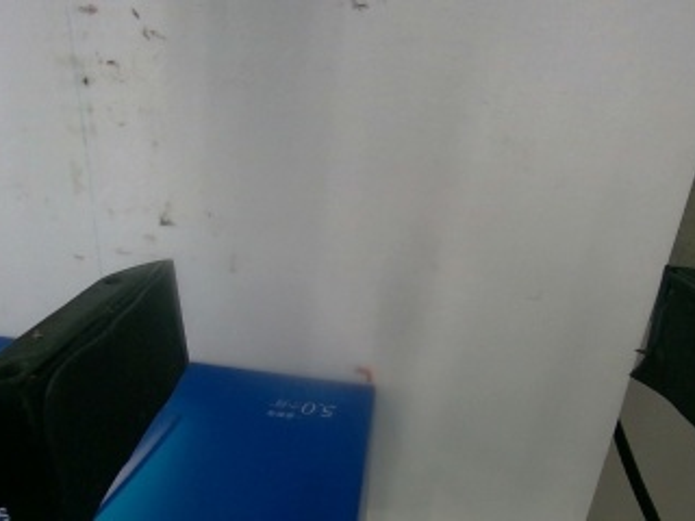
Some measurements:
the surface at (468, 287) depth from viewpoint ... 244 millimeters
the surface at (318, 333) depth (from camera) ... 264 millimeters
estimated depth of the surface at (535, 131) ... 215 millimeters
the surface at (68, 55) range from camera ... 231 millimeters
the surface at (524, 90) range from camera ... 210 millimeters
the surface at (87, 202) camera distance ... 255 millimeters
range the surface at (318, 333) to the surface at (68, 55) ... 185 millimeters
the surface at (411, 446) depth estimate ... 282 millimeters
